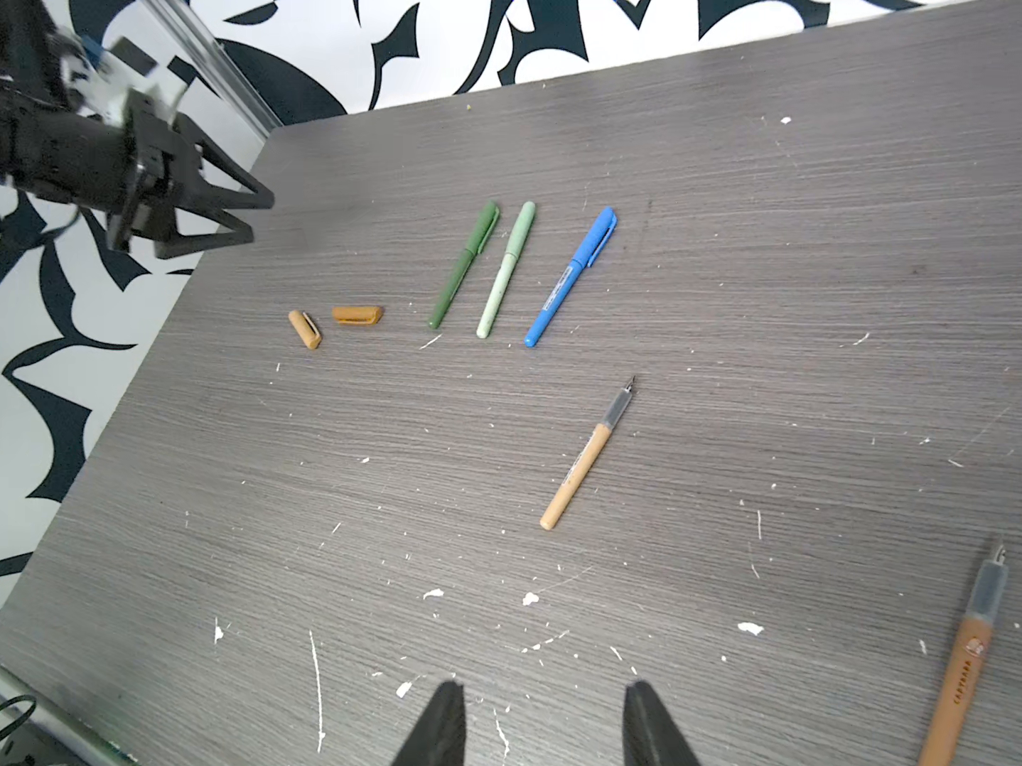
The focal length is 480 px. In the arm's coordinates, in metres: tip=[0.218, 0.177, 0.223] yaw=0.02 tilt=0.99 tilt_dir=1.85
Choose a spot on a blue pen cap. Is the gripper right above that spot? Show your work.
Blue pen cap: at (607, 220)
Spot straight below the gripper: (682, 694)
Error right in the image ≈ -0.014 m
Error up in the image ≈ 0.346 m
Image right, in the arm's axes = (cos(yaw), sin(yaw)) = (cos(0.02), sin(0.02)) = (1.000, 0.020)
Image up, in the arm's axes = (-sin(yaw), cos(yaw)) = (-0.020, 1.000)
Move = error right × image right + error up × image up = -0.014 × (1.000, 0.020) + 0.346 × (-0.020, 1.000) = (-0.021, 0.346) m
Goal = tip + move = (0.218, 0.177) + (-0.021, 0.346) = (0.197, 0.523) m
Distance to move = √((-0.021)² + 0.346²) = 0.347 m
Lined up (within 0.02 m)? 0.347 ≥ 0.02, so no
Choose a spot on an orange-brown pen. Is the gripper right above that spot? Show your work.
Orange-brown pen: at (976, 626)
Spot straight below the gripper: (682, 694)
Error right in the image ≈ 0.146 m
Error up in the image ≈ 0.027 m
Image right, in the arm's axes = (cos(yaw), sin(yaw)) = (cos(0.02), sin(0.02)) = (1.000, 0.020)
Image up, in the arm's axes = (-sin(yaw), cos(yaw)) = (-0.020, 1.000)
Move = error right × image right + error up × image up = 0.146 × (1.000, 0.020) + 0.027 × (-0.020, 1.000) = (0.145, 0.030) m
Goal = tip + move = (0.218, 0.177) + (0.145, 0.030) = (0.363, 0.207) m
Distance to move = √(0.145² + 0.030²) = 0.148 m
Lined up (within 0.02 m)? 0.148 ≥ 0.02, so no
